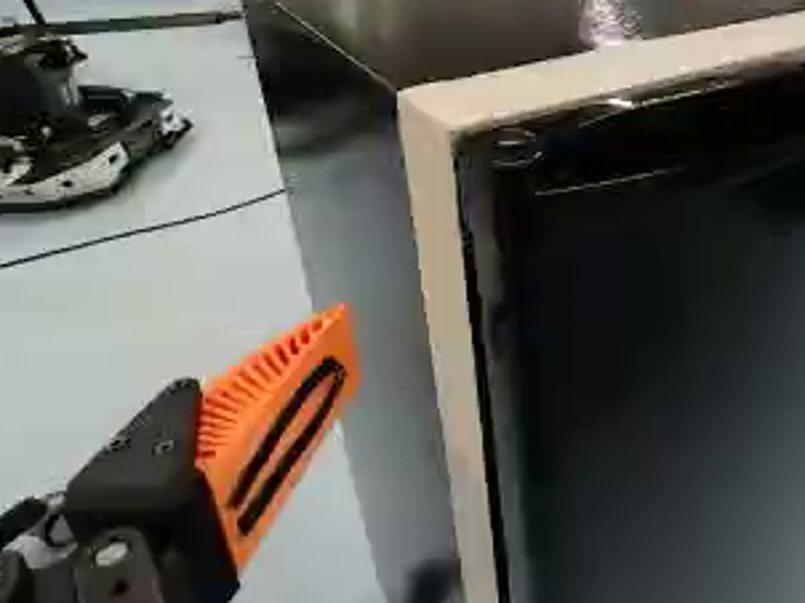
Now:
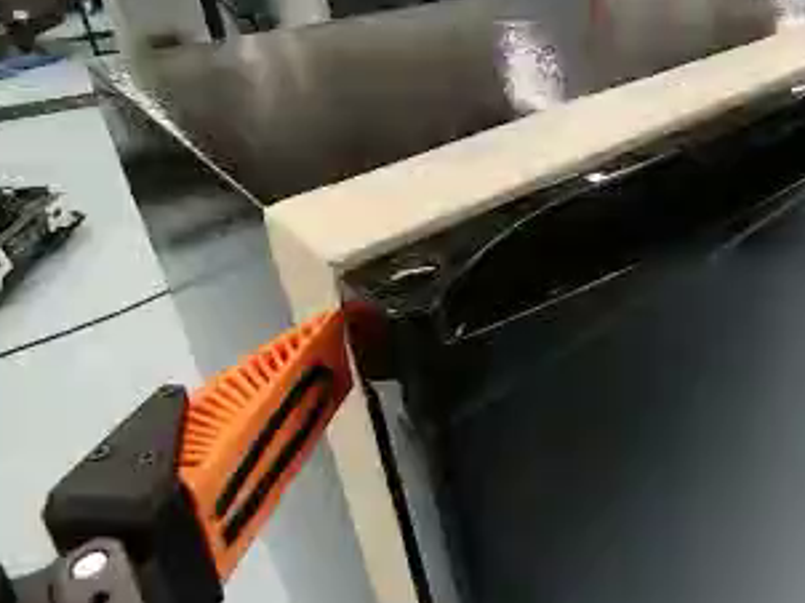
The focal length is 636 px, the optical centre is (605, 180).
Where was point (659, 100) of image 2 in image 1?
[727, 43]
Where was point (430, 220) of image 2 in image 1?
[526, 111]
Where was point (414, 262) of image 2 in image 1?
[514, 136]
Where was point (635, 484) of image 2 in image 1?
[663, 355]
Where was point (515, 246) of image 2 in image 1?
[591, 135]
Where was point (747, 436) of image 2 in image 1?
[765, 345]
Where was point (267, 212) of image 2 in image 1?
[400, 96]
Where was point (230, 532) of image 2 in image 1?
on the gripper
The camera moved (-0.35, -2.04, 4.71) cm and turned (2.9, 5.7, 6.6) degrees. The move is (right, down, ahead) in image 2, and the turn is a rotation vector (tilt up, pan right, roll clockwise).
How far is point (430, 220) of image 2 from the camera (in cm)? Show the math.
Same point in image 1: (526, 111)
Lens distortion: small
With the camera's turn undone = (526, 111) rotated by (-2.9, -5.7, -6.6) degrees = (456, 156)
Shift in y = 156 - 220 = -64 px
Pixels from centre = 156 - 180 = -24 px
Depth = (focal length * move down - pixels from centre * move ahead) / shift = (636 * (-2.04) - (-24) * 4.71) / (-64) = (-1297.44 - (-113.04)) / (-64) = -1184.4 / (-64) = 18.5 cm
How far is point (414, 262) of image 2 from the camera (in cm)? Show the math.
Same point in image 1: (514, 136)
Lens distortion: small
With the camera's turn undone = (514, 136) rotated by (-2.9, -5.7, -6.6) degrees = (446, 182)
Shift in y = 182 - 262 = -80 px
Pixels from centre = 182 - 180 = 2 px
Depth = (focal length * move down - pixels from centre * move ahead) / shift = (636 * (-2.04) - 2 * 4.71) / (-80) = (-1297.44 - 9.42) / (-80) = -1306.86 / (-80) = 16.3 cm
